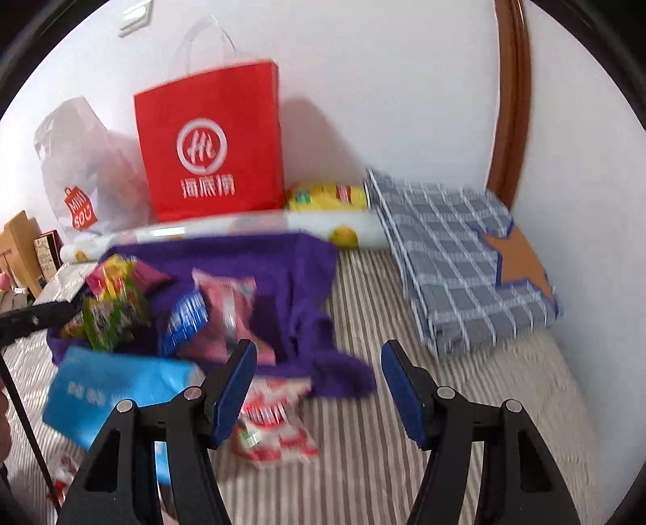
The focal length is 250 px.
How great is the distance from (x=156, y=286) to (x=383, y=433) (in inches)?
12.01

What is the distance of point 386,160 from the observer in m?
0.436

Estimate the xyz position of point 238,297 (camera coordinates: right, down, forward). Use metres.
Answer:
(-0.070, 0.014, 0.207)

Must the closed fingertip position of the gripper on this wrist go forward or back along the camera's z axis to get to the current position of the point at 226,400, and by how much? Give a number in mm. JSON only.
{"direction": "back", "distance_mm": 56}

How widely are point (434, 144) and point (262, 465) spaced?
1.847 feet

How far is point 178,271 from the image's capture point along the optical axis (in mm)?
305

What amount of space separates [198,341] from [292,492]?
0.448 ft

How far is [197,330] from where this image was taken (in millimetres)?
162

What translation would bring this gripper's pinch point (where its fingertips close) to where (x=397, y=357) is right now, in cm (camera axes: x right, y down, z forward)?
(3.2, -0.5, -3.3)

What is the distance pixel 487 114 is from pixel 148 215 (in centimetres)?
72.2

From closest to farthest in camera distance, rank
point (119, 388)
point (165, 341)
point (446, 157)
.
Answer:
1. point (119, 388)
2. point (165, 341)
3. point (446, 157)

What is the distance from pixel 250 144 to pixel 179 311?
0.812ft

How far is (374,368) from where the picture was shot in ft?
0.699

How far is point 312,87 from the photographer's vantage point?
343 mm

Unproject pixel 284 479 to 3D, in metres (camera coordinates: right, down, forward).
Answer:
(-0.025, 0.143, 0.135)

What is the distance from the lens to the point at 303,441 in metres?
0.151

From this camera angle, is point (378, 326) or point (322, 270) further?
point (322, 270)

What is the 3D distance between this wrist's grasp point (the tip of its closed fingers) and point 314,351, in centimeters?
5.7

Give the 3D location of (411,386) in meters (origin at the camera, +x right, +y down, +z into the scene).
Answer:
(0.033, 0.037, 0.078)

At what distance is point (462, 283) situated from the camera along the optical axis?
254 mm

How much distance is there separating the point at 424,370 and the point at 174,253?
0.353m

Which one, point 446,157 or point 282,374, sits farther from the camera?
point 446,157

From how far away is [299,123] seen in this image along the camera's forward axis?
15.27 inches

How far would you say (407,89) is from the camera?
0.341m

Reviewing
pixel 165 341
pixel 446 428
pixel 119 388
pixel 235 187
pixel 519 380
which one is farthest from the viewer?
pixel 235 187

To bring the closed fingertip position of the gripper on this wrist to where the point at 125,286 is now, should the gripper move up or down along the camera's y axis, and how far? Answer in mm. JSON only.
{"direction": "up", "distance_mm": 32}
